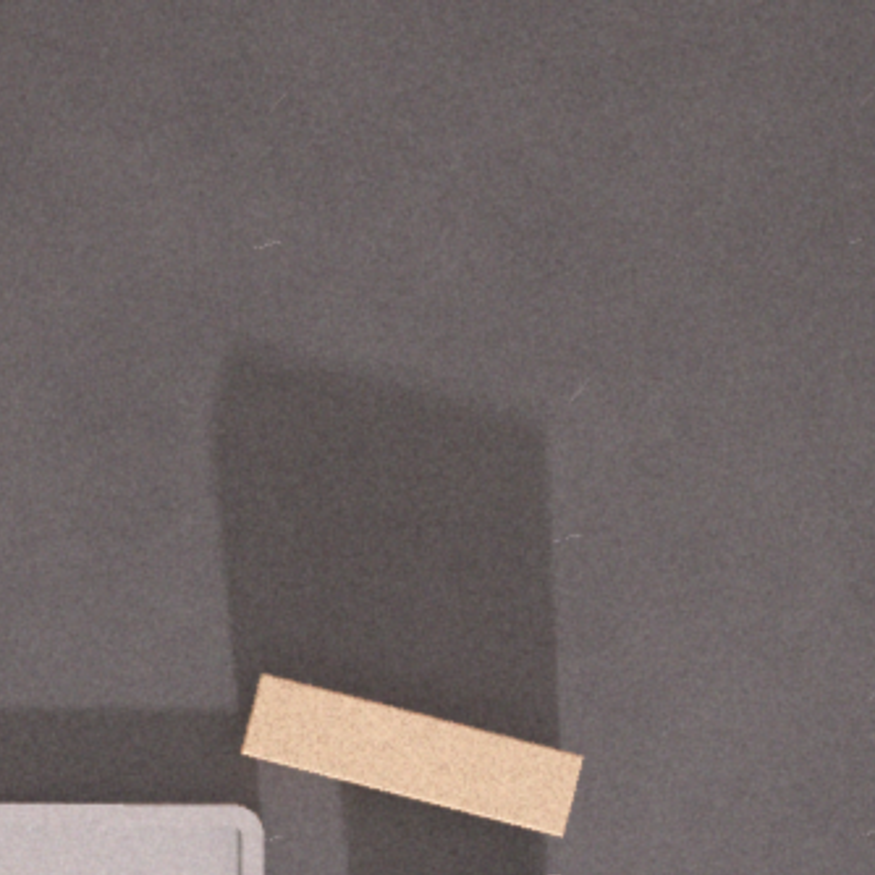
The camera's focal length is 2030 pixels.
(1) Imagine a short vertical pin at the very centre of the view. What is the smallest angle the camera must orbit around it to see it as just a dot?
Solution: 9°
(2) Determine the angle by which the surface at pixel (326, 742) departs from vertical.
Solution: 90°
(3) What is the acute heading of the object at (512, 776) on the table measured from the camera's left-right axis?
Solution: 14°
